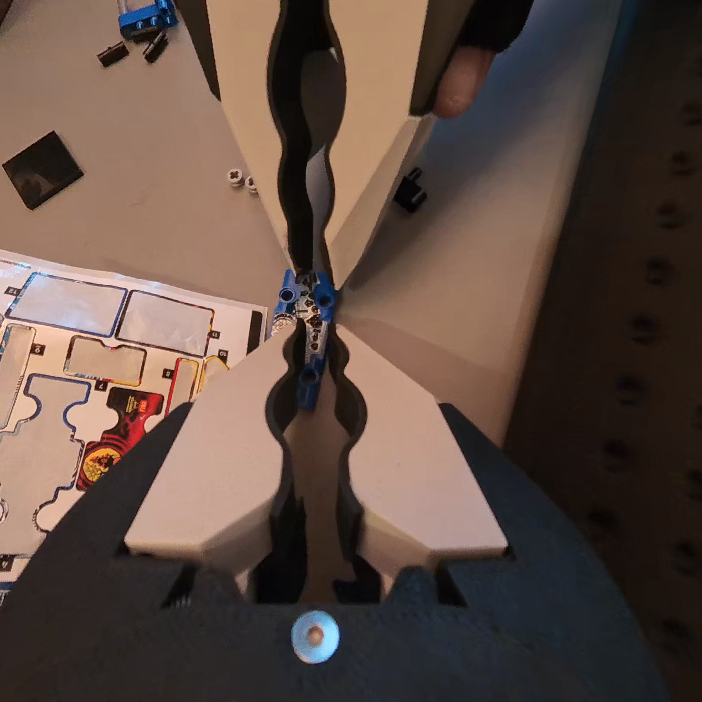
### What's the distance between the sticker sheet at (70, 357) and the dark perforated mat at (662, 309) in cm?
19.9

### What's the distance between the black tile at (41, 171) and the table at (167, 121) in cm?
6.8

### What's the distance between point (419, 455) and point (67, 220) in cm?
20.0

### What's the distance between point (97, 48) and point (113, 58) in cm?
1.7

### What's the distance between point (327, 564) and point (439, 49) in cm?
15.5

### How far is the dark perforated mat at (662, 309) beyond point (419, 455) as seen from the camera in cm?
5.7

